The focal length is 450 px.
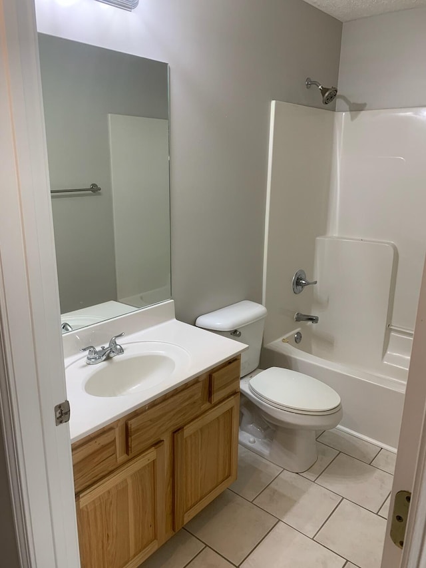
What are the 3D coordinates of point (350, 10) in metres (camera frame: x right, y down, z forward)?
(0.80, -1.59, 2.61)

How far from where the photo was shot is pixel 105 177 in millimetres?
1858

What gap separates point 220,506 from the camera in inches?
82.0

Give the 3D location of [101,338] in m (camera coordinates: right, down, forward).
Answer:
(-0.47, 0.23, 1.89)

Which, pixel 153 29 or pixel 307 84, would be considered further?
pixel 307 84

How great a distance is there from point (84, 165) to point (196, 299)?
2.87 ft

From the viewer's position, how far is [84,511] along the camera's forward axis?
1.37 m

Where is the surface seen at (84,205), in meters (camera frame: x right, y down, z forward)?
(-0.51, -0.31, 1.79)

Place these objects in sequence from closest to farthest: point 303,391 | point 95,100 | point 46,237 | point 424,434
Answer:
point 424,434 → point 46,237 → point 95,100 → point 303,391

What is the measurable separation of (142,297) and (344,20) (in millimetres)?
2186

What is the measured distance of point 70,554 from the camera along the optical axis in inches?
47.6

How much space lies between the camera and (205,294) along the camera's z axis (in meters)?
2.36

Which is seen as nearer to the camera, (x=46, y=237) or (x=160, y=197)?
(x=46, y=237)

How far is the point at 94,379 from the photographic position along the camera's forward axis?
66.2 inches

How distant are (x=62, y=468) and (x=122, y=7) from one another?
158 centimetres

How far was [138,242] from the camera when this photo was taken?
2.03 meters

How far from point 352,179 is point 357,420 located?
1.54 meters

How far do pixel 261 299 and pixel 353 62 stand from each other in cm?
161

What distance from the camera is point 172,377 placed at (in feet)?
5.33

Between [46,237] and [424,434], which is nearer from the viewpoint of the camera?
[424,434]

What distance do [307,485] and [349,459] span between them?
33cm

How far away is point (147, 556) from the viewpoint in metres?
1.65

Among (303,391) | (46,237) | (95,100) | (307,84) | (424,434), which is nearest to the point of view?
(424,434)
